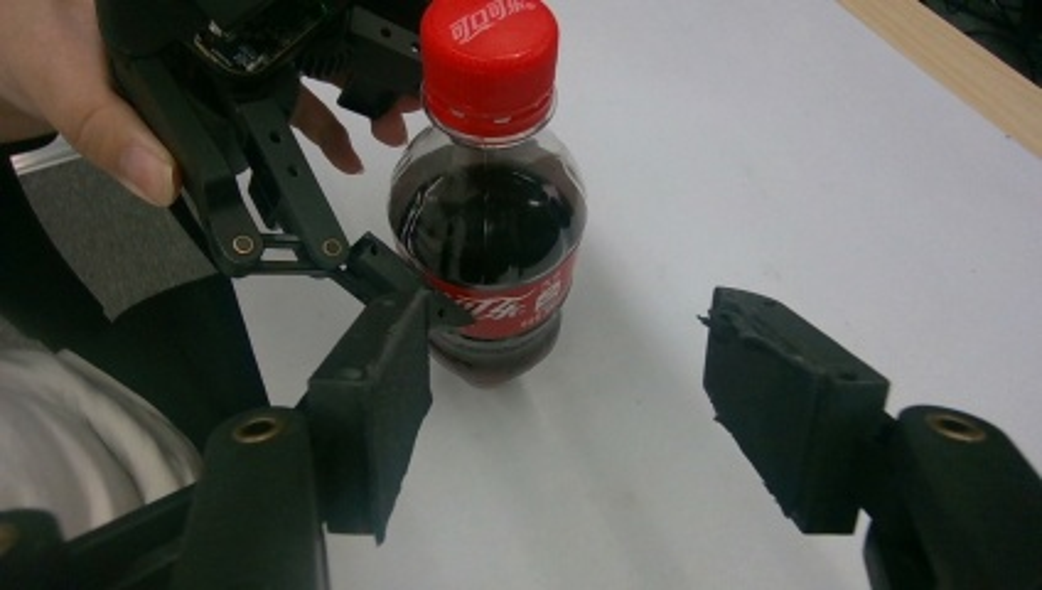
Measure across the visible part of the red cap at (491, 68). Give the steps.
Real span ≈ 2.9 cm
Edges: (423, 68), (554, 68)
Apparent span = 554 − 423 = 131 px
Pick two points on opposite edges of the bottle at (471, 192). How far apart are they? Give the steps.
Real span ≈ 5.7 cm
Edges: (391, 192), (583, 192)
Apparent span = 583 − 391 = 192 px
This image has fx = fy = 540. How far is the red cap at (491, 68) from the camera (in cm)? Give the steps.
Depth = focal length × real span ÷ apparent span = 540 × 2.9 ÷ 131 = 12.0 cm
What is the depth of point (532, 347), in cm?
19.3
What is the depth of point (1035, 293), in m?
0.30
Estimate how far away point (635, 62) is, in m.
0.39
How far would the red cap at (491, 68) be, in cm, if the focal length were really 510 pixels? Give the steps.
Depth = focal length × real span ÷ apparent span = 510 × 2.9 ÷ 131 = 11.3 cm
